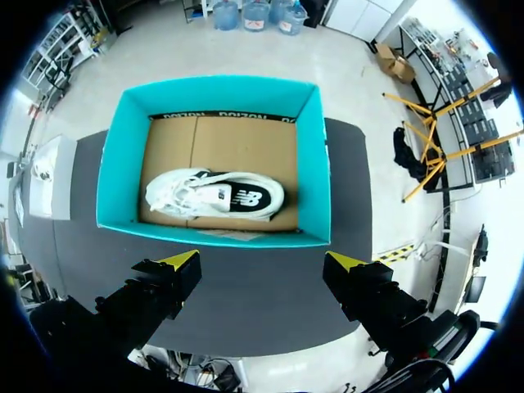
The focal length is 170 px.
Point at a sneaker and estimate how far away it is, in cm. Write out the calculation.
Location: (186, 194)
Endpoints: (214, 216), (215, 173)
Span in the image = √((215 − 214)² + (216 − 173)²) = 43 px
True span ≈ 7.6 cm
Distance = focal length × true span / span in the image = 170 × 7.6 / 43 = 30.0 cm
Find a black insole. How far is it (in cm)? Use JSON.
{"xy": [248, 196], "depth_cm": 33.5}
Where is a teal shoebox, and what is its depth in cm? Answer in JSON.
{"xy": [282, 100], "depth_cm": 32.6}
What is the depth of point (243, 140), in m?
0.396
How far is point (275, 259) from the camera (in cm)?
38.2
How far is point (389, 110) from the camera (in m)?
1.436
